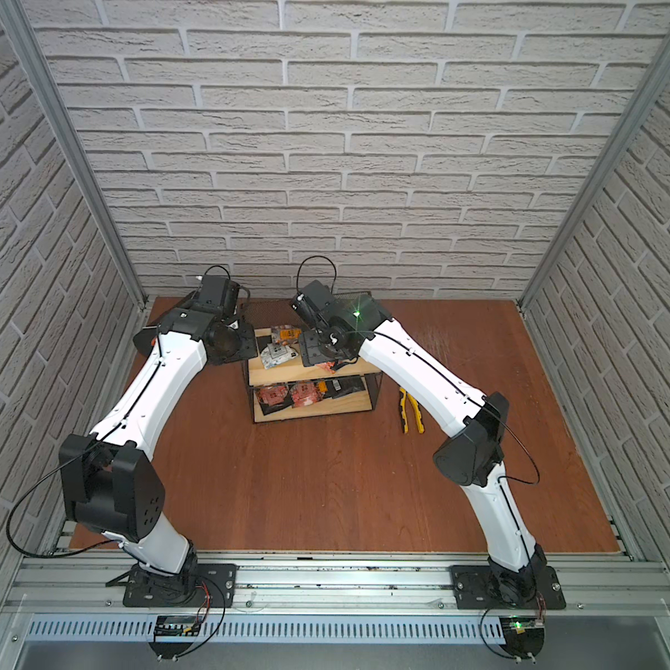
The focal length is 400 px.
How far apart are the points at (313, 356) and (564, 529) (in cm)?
63.1
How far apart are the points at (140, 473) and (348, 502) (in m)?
0.534
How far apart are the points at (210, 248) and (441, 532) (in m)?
0.901
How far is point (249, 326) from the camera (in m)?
0.764
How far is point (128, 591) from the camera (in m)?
0.746
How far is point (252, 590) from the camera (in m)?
0.760
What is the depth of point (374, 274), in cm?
119.4
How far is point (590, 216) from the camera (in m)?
0.994
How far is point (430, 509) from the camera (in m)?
0.852
